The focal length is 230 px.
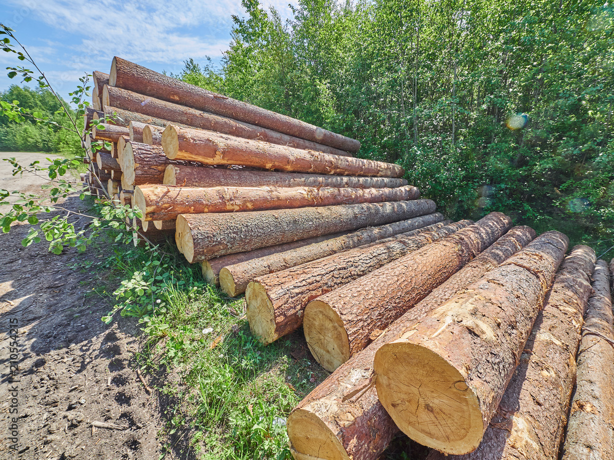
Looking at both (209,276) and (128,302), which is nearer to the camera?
(128,302)

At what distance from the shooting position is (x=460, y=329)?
137cm

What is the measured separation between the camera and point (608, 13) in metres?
4.58

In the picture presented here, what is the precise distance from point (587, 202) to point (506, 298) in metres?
6.20

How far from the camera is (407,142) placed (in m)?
7.68

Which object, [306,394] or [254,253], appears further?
[254,253]

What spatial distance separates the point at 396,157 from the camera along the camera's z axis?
8508mm

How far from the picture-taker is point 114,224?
2506 mm

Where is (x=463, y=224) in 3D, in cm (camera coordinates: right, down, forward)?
(381, -14, 554)

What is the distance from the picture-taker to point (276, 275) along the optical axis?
8.16 ft

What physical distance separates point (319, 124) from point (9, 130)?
22658 mm

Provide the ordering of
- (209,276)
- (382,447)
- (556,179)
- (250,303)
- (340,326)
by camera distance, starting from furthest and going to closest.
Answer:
(556,179) > (209,276) > (250,303) > (340,326) > (382,447)

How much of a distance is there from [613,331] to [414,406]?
2.88 m

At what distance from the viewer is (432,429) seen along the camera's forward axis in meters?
1.22

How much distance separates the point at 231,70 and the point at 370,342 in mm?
15254

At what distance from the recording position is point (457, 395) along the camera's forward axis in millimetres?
1118

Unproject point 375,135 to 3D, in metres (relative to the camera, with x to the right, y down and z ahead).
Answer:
(2.59, -3.56, 8.59)

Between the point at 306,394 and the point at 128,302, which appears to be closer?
the point at 306,394

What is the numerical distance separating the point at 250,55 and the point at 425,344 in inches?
567

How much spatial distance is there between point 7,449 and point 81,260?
2.68 metres

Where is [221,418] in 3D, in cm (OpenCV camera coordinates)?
(-68, 151, 183)

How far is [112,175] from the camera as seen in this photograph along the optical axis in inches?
164

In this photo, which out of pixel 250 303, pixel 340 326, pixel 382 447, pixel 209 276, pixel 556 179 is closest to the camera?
pixel 382 447
